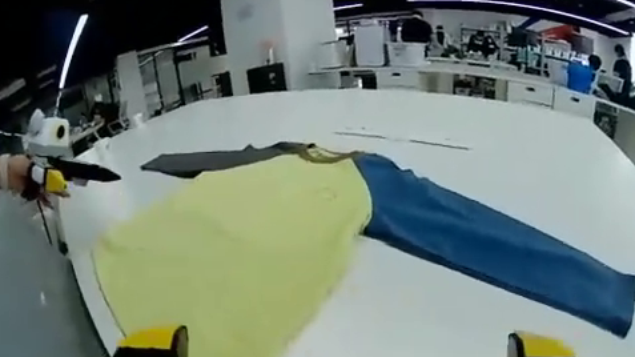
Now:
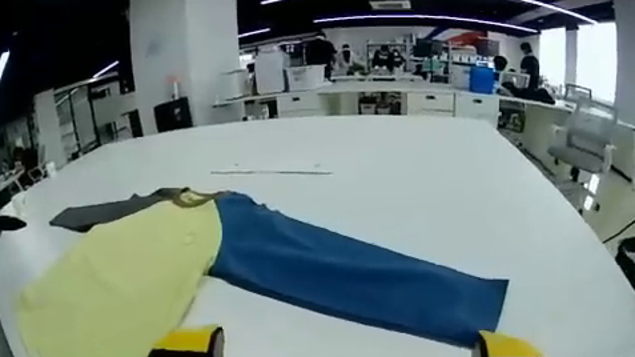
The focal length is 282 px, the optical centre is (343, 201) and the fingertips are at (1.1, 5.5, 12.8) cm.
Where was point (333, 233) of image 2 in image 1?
[486, 207]
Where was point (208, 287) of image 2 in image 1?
[362, 246]
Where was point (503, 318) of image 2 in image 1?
out of view
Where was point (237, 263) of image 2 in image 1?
[395, 225]
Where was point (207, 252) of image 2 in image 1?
[356, 210]
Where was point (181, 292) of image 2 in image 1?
[334, 248]
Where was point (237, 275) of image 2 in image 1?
[398, 237]
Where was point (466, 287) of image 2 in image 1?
[608, 278]
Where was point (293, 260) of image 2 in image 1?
[454, 229]
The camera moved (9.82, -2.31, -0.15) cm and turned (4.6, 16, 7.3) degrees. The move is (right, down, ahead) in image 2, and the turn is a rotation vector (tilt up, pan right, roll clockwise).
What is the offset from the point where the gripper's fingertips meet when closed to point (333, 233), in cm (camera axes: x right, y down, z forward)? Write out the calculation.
Match in image 1: (486, 207)
Lens distortion: too large to triangulate
Depth ≈ 35.4 cm
Right of the camera = (x - centre x) · depth / focal length = (333 - 343) · 35.4 / 282 = -1.3 cm
Down from the camera = (y - centre y) · depth / focal length = (233 - 201) · 35.4 / 282 = 4.0 cm
Offset = (right, down, depth) - fingertips = (-1.3, 4.0, 35.4) - (1.1, 5.5, 12.8) = (-2.4, -1.5, 22.6) cm
Between the fingers? no
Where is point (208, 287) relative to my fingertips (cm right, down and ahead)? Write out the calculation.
Match in image 1: (362, 246)
Lens distortion: too large to triangulate
Depth ≈ 27.4 cm
Right of the camera ≈ -14.8 cm
Down from the camera ≈ 9.4 cm
Offset = (right, down, depth) - fingertips = (-14.8, 9.4, 27.4) - (1.1, 5.5, 12.8) = (-15.9, 3.9, 14.6) cm
Between the fingers? no
